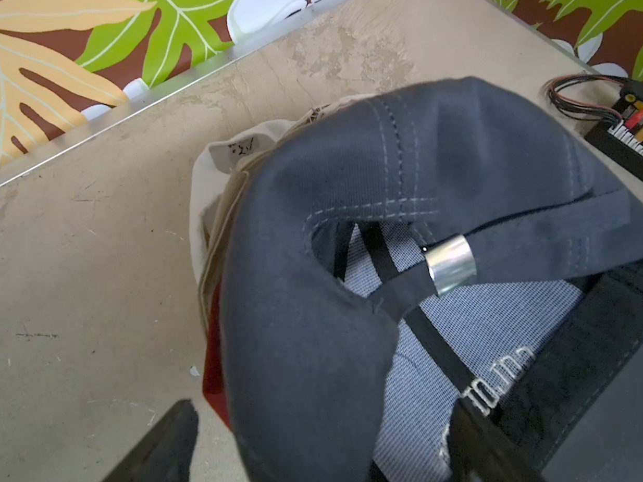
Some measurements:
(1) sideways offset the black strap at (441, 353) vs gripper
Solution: 0.066 m right.
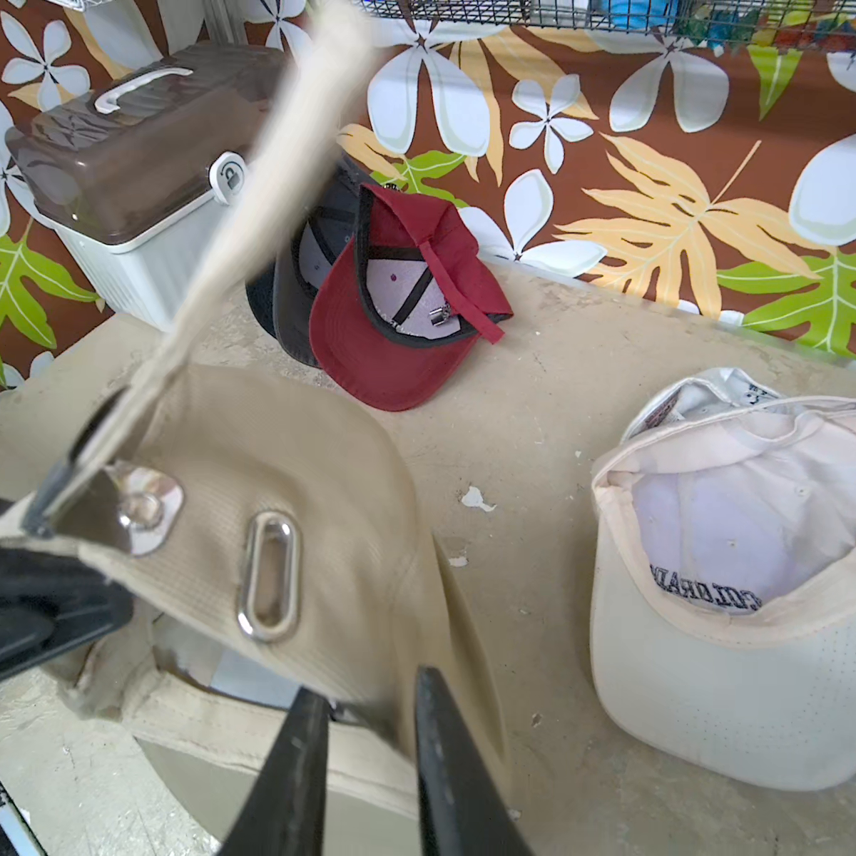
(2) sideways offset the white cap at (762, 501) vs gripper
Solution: 0.316 m right.
